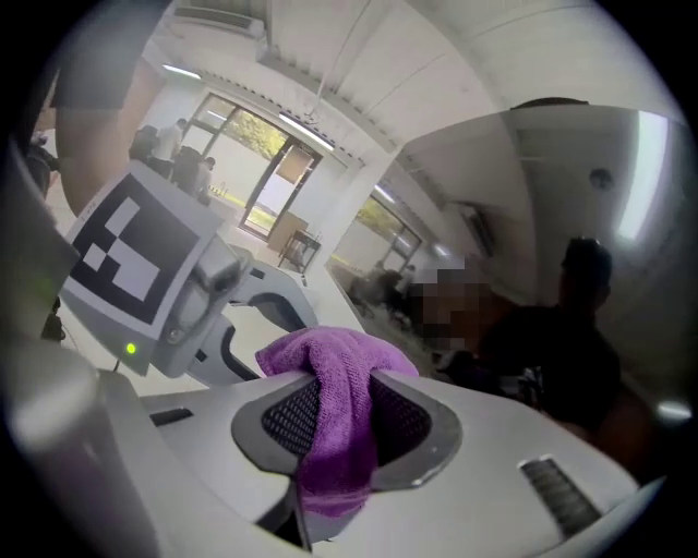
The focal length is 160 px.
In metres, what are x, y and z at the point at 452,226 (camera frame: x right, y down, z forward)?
(0.196, -0.104, 0.282)

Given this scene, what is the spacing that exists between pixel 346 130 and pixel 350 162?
105.4cm

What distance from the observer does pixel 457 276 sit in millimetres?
237

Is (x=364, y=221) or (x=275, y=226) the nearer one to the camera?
(x=364, y=221)

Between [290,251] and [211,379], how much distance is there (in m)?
3.482

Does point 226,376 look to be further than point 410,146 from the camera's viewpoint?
No

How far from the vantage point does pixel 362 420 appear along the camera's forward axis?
7.9cm

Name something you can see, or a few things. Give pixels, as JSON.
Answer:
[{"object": "cloth", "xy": [334, 381]}]

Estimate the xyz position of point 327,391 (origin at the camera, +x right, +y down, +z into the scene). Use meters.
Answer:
(-0.012, 0.060, 0.078)

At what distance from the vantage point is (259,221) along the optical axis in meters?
3.718

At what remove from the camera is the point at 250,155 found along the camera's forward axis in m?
3.049

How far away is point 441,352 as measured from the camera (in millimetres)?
207

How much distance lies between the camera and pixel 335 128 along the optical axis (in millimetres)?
2585

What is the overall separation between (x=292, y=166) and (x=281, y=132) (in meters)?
0.938

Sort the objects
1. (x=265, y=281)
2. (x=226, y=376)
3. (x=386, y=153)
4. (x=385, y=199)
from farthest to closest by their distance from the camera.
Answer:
(x=386, y=153), (x=385, y=199), (x=265, y=281), (x=226, y=376)

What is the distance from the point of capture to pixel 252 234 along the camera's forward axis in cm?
364.7

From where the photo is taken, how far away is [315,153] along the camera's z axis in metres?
3.506

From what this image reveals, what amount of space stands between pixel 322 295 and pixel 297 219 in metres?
2.489
